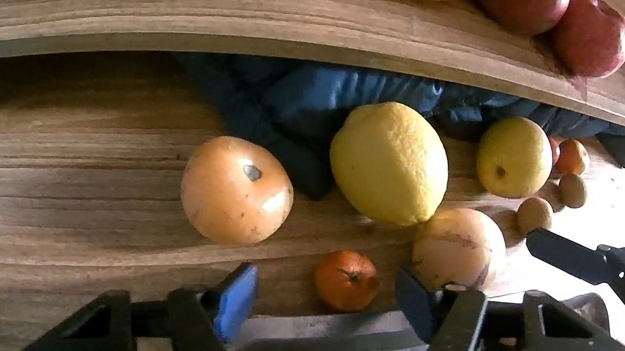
Is the small mandarin at (346, 281) less likely than the large lemon at (388, 163) to fit entirely within the robot hand?
Options: yes | no
no
With the camera looking straight north, which compass direction, west or east, leads from the small mandarin at (346, 281) toward the orange persimmon-like fruit at (235, 189)?
Options: east | west
west
If a lid made to fit the small mandarin at (346, 281) were put over the large lemon at (388, 163), would it be too small?
Options: no | yes
yes
Suppose the image were accidentally flipped horizontally. Would the large lemon at (388, 163) then show up to the right or left of the orange persimmon-like fruit at (235, 189)?
Options: right | left
left
